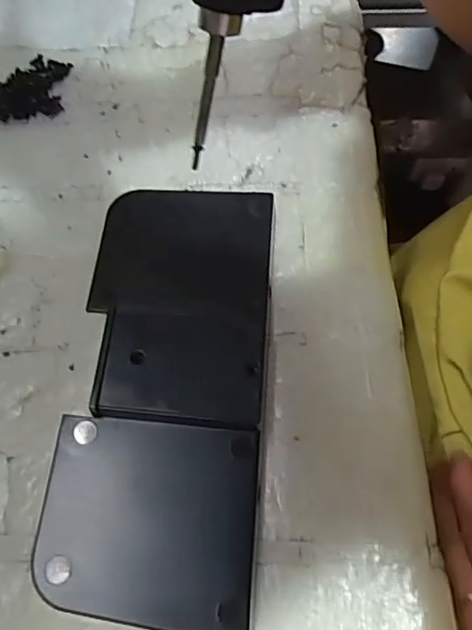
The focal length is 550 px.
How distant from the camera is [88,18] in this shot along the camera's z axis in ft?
1.009

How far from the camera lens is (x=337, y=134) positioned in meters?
0.274

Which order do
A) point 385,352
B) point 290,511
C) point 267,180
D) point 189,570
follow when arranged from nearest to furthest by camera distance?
point 189,570 < point 290,511 < point 385,352 < point 267,180

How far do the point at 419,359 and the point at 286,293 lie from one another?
0.285ft

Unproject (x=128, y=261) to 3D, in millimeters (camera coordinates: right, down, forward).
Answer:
(-44, -22, 222)

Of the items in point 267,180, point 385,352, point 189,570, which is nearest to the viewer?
point 189,570

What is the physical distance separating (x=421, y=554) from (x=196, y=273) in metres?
0.131

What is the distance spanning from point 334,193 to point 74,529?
0.588 feet

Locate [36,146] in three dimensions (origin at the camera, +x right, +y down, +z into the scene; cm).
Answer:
(-10.3, -8.7, 27.4)

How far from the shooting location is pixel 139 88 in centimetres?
28.7

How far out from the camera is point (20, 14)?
0.303 meters

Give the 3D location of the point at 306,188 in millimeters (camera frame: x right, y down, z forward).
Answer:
(34, -61, 262)

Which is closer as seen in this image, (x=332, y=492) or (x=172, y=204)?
(x=332, y=492)

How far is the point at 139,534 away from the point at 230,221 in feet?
0.409

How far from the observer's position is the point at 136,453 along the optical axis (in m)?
0.197

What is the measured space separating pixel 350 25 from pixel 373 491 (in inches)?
10.04

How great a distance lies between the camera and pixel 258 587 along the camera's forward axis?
0.200m

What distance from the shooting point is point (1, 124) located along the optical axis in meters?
0.279

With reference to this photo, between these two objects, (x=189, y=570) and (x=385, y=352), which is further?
(x=385, y=352)

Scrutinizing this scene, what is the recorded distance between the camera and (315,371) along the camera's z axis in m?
0.229

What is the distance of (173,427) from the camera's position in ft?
0.657

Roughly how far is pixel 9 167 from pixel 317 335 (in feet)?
0.570
